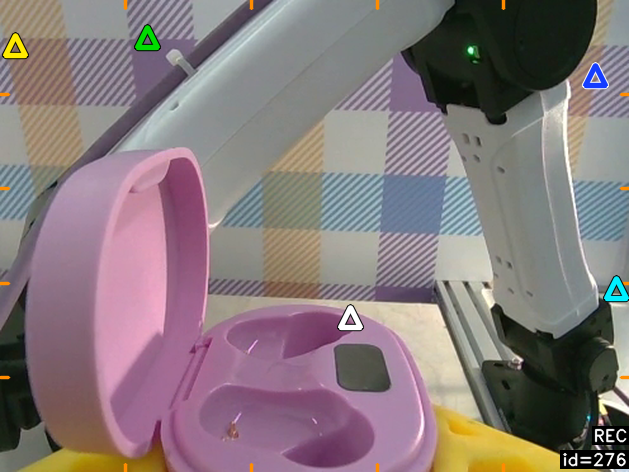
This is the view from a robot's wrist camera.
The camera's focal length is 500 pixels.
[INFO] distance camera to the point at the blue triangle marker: 656 mm
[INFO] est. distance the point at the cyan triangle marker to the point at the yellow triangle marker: 929 mm
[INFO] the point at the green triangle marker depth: 663 mm
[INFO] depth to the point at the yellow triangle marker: 670 mm
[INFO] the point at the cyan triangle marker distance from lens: 751 mm
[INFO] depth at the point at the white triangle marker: 101 mm
